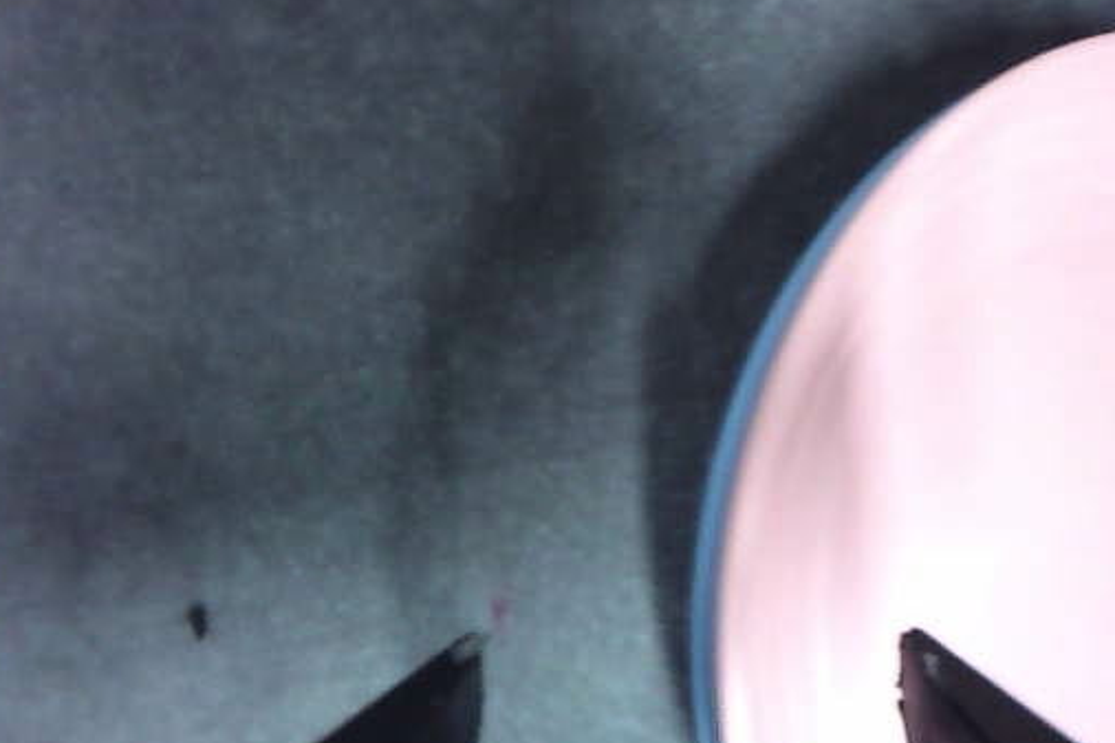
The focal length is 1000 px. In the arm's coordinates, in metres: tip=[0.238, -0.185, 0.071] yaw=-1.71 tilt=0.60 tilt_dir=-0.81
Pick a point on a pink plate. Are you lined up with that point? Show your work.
Pink plate: pixel (1072, 446)
Where the gripper would land if it went straight down: (587, 630)
Gap right in the image ≈ 0.095 m
Gap up in the image ≈ 0.033 m
Image right, in the arm's axes = (cos(yaw), sin(yaw)) = (cos(-1.71), sin(-1.71)) = (-0.139, -0.990)
Image up, in the arm's axes = (-sin(yaw), cos(yaw)) = (0.990, -0.139)
Move = gap right × image right + gap up × image up = 0.095 × (-0.139, -0.990) + 0.033 × (0.990, -0.139) = (0.019, -0.099) m
Goal = tip + move = (0.238, -0.185) + (0.019, -0.099) = (0.257, -0.284) m
Length of the move = √(0.019² + (-0.099)²) = 0.101 m
Lined up (within 0.02 m)? 0.101 ≥ 0.02, so no
